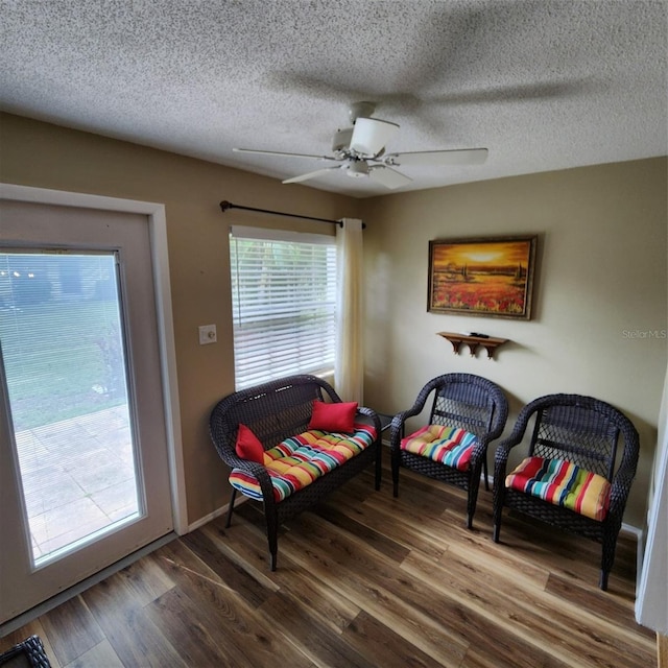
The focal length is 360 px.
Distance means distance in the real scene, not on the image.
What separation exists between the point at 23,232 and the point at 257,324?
1.49 m

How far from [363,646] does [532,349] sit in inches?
87.8

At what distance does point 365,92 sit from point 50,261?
1.72 metres

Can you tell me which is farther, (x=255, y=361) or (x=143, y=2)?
(x=255, y=361)

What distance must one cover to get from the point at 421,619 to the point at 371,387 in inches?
85.0

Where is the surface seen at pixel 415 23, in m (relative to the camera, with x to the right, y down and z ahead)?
(0.24, -0.90, 1.05)

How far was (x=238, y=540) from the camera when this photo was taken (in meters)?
2.41

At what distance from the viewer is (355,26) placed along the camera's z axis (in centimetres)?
107

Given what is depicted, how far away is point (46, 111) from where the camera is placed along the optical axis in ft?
5.32

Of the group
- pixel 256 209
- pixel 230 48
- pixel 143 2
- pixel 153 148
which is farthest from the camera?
pixel 256 209

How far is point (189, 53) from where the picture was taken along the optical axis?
121 centimetres

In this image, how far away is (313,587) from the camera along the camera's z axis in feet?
6.72

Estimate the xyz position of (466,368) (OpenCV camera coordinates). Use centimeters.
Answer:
(114, 30, 315)

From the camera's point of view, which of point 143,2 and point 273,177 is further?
point 273,177

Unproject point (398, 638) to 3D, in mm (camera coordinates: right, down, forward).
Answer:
(311, 1472, 1762)

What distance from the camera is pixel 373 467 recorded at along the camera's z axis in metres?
3.38

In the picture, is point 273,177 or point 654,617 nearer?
point 654,617

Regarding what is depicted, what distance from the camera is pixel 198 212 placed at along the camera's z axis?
238cm

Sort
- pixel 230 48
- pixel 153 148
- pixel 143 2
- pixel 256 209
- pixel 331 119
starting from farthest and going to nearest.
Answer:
pixel 256 209, pixel 153 148, pixel 331 119, pixel 230 48, pixel 143 2

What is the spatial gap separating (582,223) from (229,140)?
2.39m

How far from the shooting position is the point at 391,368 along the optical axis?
3625 mm

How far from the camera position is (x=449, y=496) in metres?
2.91

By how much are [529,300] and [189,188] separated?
2.52m
